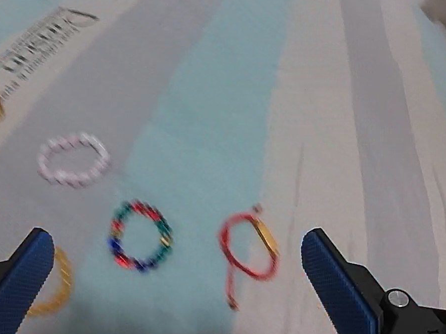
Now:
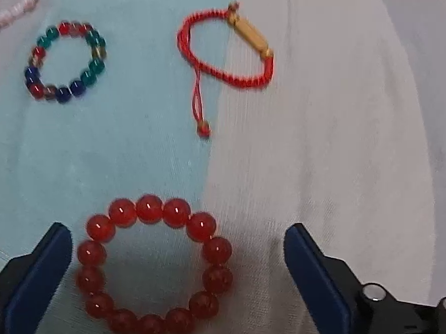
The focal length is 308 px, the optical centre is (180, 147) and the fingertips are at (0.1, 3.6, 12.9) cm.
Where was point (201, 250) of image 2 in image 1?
out of view
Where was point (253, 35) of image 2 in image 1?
[268, 238]
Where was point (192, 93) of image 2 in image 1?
[227, 279]
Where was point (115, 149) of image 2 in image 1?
[178, 310]
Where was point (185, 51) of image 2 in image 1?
[224, 246]
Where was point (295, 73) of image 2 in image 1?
[290, 268]
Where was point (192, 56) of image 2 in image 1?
[228, 252]
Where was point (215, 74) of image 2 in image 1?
[241, 268]
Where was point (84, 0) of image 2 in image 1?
[149, 178]
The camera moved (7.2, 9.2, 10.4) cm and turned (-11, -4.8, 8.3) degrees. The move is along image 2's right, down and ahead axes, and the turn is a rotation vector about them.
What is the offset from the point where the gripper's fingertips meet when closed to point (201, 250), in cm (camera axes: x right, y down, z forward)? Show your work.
Same point in image 1: out of view, so can't triangulate
Depth by eye ≈ 14.0 cm
Right of the camera ≈ 1.0 cm
Down from the camera ≈ 4.9 cm
From the fingertips = (right, down, depth) - fingertips = (1.0, 4.9, 14.0) - (0.1, 3.6, 12.9) = (0.9, 1.3, 1.1) cm
If I closed now, would that point be between the fingertips? maybe
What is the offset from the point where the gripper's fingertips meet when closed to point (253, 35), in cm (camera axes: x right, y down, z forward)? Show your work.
Same point in image 1: (268, 238)
Lens distortion: too large to triangulate
Depth by eye ≈ 18.6 cm
Right of the camera ≈ 4.7 cm
Down from the camera ≈ -7.2 cm
From the fingertips = (right, down, depth) - fingertips = (4.7, -7.2, 18.6) - (0.1, 3.6, 12.9) = (4.6, -10.8, 5.7) cm
If I closed now, would that point be between the fingertips? no
